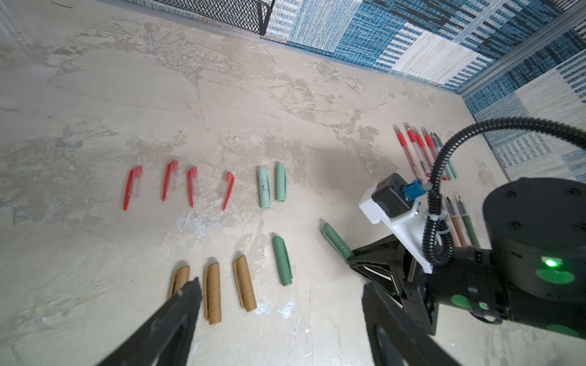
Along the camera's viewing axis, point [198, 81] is 341mm out.
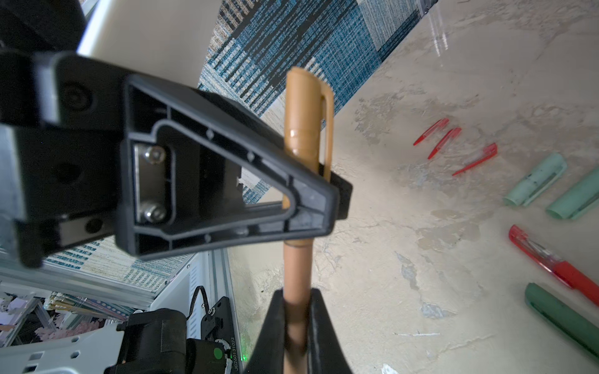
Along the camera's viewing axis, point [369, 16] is 487mm out.
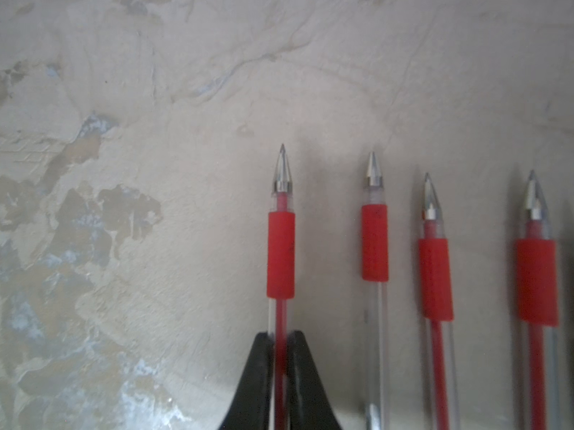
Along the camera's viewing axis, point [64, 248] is 124mm out.
